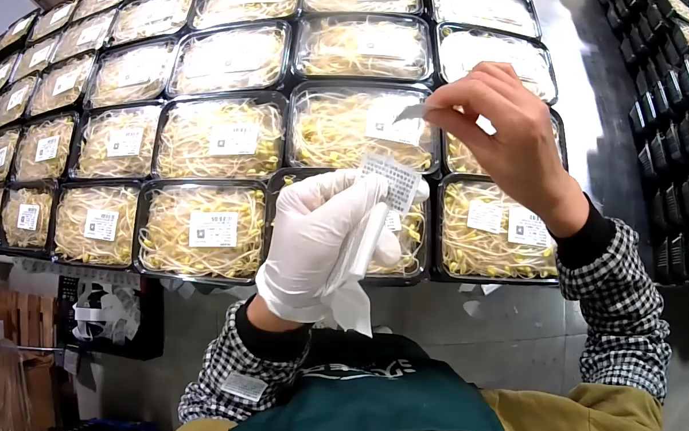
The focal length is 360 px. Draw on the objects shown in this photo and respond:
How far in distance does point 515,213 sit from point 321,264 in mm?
273

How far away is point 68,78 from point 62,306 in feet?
4.816

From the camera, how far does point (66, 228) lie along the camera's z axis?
0.409 m

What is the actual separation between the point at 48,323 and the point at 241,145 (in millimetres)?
1823

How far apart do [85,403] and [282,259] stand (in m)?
2.024

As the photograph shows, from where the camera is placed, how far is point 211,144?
41.9 cm

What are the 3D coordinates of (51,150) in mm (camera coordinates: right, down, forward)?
(-482, -126, 435)

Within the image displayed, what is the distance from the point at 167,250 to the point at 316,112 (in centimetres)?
25.1

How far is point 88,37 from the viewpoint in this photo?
1.628 feet

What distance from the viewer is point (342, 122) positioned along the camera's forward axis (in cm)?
41.9

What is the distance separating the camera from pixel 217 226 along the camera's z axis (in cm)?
39.4

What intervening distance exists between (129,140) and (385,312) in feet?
4.160

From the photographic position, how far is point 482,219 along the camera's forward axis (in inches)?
14.95

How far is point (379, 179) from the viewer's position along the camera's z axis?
0.222m

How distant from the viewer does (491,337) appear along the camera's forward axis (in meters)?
1.421

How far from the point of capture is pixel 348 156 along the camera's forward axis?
1.362 feet

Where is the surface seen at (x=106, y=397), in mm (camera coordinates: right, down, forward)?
(-1238, 897, 1344)

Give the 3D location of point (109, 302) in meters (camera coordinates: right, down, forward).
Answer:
(-1.174, 0.402, 1.448)
